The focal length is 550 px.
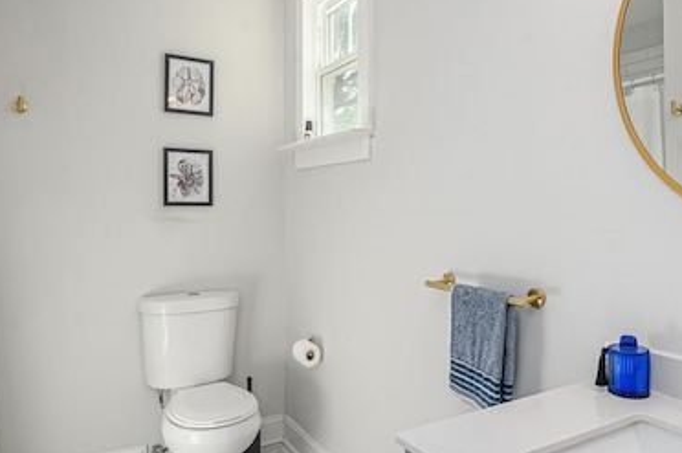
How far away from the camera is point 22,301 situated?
8.08ft

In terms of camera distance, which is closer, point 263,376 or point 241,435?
point 241,435

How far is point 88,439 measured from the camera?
260 centimetres

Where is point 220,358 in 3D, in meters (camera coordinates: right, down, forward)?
(-0.53, 0.59, 2.58)

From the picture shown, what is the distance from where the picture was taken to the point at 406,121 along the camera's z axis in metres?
1.87

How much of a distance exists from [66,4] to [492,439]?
251cm

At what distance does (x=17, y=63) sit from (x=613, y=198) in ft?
7.84

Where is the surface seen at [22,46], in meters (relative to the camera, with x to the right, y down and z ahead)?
(-1.31, -0.75, 2.42)

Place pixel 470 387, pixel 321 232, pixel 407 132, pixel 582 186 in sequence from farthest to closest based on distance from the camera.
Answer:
pixel 321 232 → pixel 407 132 → pixel 470 387 → pixel 582 186

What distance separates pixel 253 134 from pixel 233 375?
1.21m

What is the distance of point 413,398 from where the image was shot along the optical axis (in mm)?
1856

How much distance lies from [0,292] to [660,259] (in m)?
2.45

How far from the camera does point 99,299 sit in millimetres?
2597

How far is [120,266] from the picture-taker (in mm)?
2620

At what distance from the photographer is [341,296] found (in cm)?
235

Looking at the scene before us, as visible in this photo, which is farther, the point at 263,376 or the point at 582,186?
the point at 263,376

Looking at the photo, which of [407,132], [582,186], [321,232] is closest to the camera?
[582,186]

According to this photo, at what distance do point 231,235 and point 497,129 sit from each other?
169cm

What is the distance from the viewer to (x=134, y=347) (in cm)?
267

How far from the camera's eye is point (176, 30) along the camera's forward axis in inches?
106

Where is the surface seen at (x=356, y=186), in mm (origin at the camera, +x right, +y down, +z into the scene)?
(71, -164, 2202)

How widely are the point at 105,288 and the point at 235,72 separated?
119cm

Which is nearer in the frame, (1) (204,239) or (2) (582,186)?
(2) (582,186)
